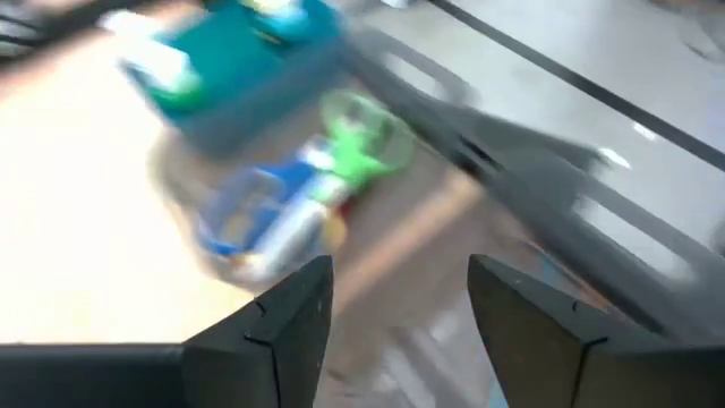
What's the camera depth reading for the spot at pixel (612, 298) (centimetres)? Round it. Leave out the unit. 23
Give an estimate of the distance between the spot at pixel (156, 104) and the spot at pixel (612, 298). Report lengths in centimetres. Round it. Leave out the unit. 36
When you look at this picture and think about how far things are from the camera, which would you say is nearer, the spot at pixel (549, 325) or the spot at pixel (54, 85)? spot at pixel (549, 325)
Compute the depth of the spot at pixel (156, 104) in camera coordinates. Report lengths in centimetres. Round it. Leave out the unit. 29
